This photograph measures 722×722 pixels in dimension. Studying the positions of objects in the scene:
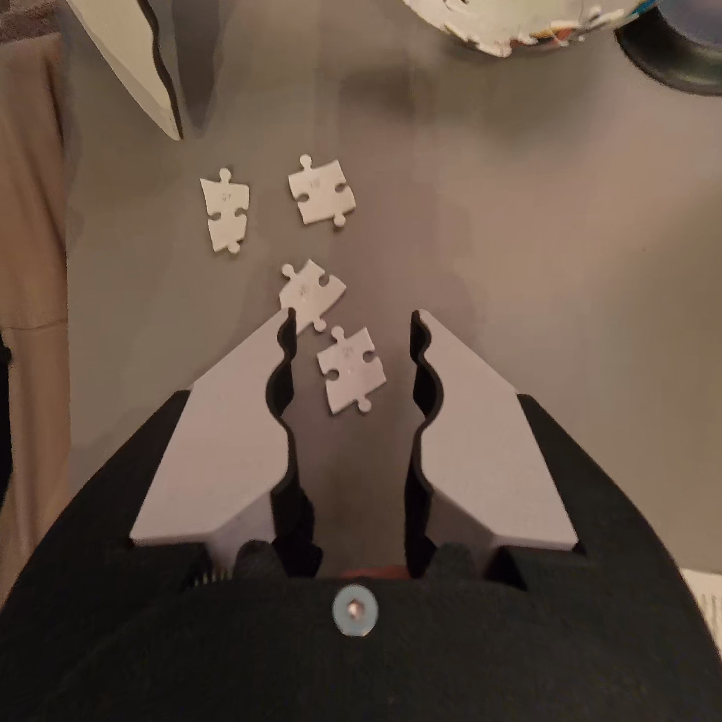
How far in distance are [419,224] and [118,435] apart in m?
0.177

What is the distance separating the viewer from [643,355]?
0.161 meters

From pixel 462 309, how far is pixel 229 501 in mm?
135

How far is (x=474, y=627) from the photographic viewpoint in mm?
49

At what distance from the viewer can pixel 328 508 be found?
0.544 feet

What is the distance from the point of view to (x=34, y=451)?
0.656 feet

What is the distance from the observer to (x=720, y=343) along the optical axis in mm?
159

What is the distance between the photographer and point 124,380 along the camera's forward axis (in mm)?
184

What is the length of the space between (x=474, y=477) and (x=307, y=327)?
121mm

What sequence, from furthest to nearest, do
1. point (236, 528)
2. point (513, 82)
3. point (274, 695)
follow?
point (513, 82) → point (236, 528) → point (274, 695)

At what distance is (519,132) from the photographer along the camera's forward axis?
18.1cm

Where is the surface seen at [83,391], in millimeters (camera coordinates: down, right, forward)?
(15, -138, 185)

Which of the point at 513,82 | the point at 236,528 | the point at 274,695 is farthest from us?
the point at 513,82

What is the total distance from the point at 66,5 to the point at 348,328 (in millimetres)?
271

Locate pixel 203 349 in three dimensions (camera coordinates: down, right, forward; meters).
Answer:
(-0.006, -0.077, 0.183)

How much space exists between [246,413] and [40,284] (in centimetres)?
21.0

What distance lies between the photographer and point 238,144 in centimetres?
19.7

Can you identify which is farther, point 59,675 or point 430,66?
point 430,66

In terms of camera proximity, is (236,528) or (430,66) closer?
(236,528)

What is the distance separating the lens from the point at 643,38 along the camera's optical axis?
175 mm

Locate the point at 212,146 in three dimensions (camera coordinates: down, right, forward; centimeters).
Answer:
(-11.5, -8.0, 19.8)

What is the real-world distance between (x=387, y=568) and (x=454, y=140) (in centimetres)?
19.9
